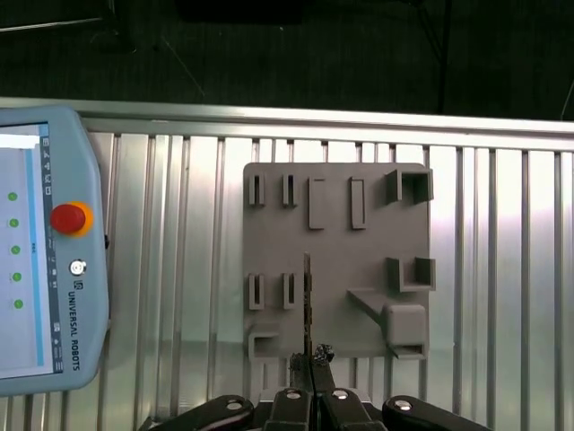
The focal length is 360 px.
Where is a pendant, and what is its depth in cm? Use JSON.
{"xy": [45, 270], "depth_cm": 36.0}
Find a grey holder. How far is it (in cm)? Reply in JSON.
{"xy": [359, 243], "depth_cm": 39.7}
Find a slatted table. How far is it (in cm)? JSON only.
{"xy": [502, 270], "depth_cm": 40.5}
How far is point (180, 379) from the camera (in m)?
0.390
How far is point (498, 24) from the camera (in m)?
1.255
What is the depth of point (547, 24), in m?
1.264
